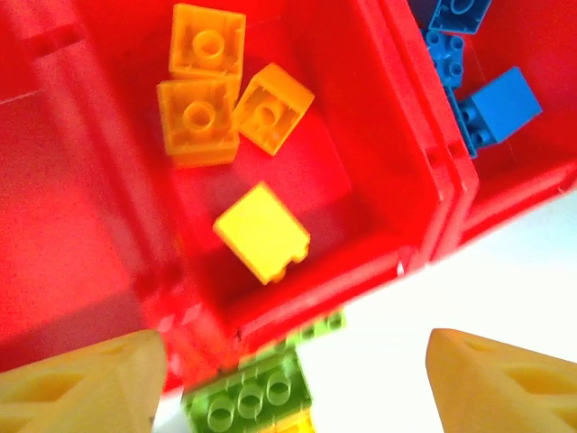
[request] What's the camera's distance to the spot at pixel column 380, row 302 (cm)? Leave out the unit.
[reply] 22.3
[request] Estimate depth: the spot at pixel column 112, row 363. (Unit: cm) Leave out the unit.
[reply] 7.2
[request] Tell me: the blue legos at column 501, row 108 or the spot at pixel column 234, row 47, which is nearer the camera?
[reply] spot at pixel column 234, row 47
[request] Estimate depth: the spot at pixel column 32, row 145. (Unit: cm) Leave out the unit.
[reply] 18.3
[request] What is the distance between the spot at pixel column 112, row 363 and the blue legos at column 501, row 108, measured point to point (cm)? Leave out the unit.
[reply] 23.0
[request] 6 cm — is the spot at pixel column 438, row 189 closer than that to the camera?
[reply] No
